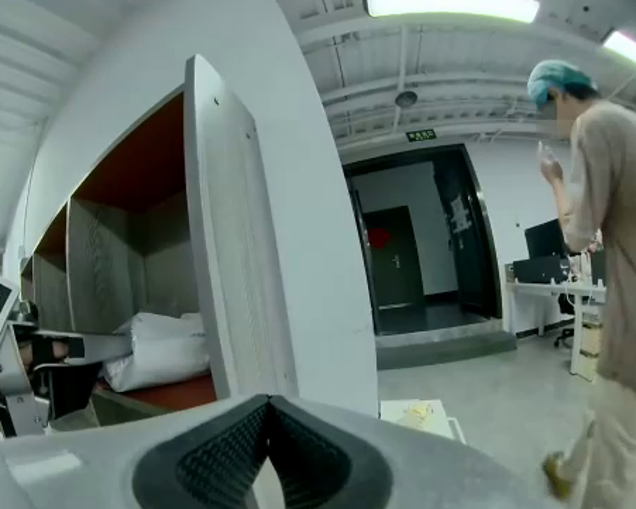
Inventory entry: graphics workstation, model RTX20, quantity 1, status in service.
[request] Find the distance between point (107, 203) and the camera. Roughly is fine. Tell me briefly.
[reply] The distance from the camera to point (107, 203) is 0.2 m.
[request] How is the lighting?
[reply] The room is lit by bright ceiling lights, though the inside of the cabinet is in shadow.
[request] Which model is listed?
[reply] Model RTX20
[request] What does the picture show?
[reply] A fisheye view of a room with a white package in an open cabinet on the left, a dark doorway in the middle and a person standing on the right.
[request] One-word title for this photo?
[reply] Workspace
[request] Which object lies further away from the lens, the pack at (164, 347) or point (423, 281)? Answer in a sentence.
[reply] In terms of distance to the camera, between the pack at (164, 347) and point (423, 281) the larger belongs to point (423, 281).
